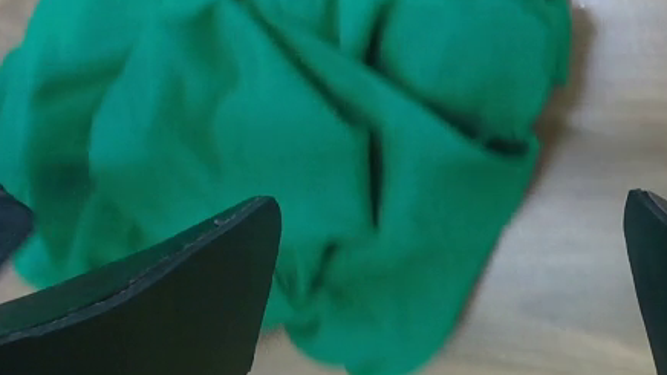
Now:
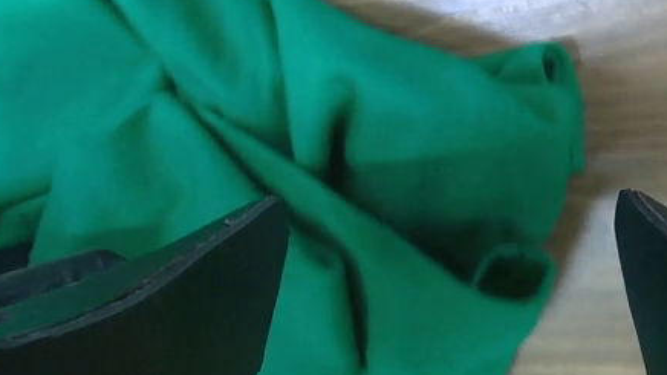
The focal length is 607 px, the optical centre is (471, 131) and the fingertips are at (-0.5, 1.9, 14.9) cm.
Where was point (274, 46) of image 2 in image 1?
out of view
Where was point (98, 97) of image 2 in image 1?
out of view
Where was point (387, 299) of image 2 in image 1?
[401, 164]
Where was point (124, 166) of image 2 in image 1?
[191, 53]
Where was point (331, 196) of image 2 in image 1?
[366, 74]
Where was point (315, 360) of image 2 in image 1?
[339, 210]
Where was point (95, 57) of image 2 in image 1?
out of view
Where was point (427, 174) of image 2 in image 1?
[446, 59]
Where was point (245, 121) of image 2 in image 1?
[300, 18]
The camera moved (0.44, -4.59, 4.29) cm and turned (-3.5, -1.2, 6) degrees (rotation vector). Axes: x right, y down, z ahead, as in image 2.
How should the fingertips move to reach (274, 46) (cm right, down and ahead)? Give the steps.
In image 1: out of view, so can't triangulate
Depth ≈ 18.7 cm
Right of the camera = (x - centre x) × depth / focal length = (274 - 471) × 18.7 / 607 = -6.1 cm
Down from the camera = (y - centre y) × depth / focal length = (46 - 131) × 18.7 / 607 = -2.6 cm
Offset = (right, down, depth) - fingertips = (-6.1, -2.6, 18.7) - (-0.5, 1.9, 14.9) = (-5.6, -4.5, 3.8) cm
Between the fingers? no
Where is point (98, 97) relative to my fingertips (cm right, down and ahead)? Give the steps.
In image 1: out of view, so can't triangulate
Depth ≈ 19.5 cm
Right of the camera = (x - centre x) × depth / focal length = (98 - 471) × 19.5 / 607 = -12.0 cm
Down from the camera = (y - centre y) × depth / focal length = (97 - 131) × 19.5 / 607 = -1.1 cm
Offset = (right, down, depth) - fingertips = (-12.0, -1.1, 19.5) - (-0.5, 1.9, 14.9) = (-11.5, -3.0, 4.6) cm
Between the fingers? no
